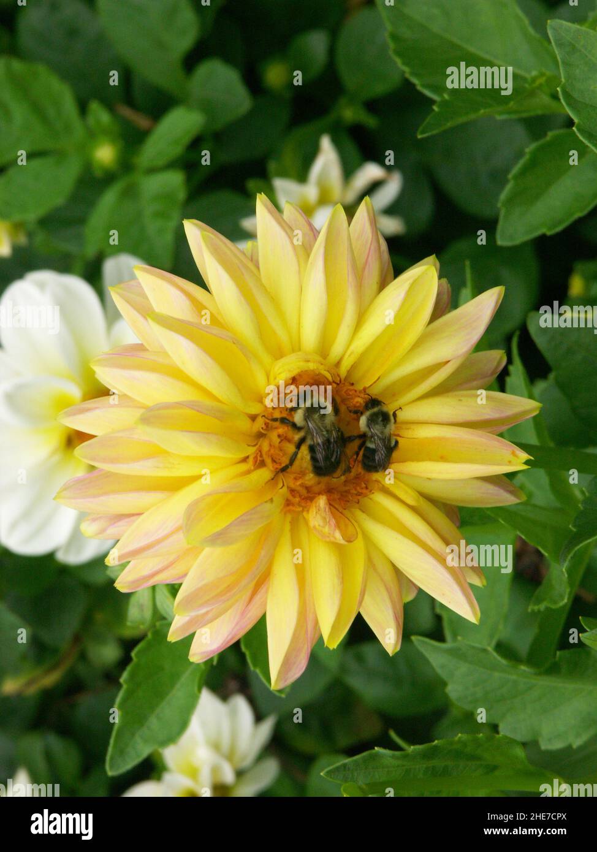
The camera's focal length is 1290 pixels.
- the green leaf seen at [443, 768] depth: 11.8 inches.
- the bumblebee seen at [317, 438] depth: 10.7 inches.
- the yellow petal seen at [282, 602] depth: 10.6 inches.
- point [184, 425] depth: 10.3 inches.
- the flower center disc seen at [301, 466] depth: 11.0 inches.
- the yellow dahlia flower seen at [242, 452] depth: 10.8 inches.
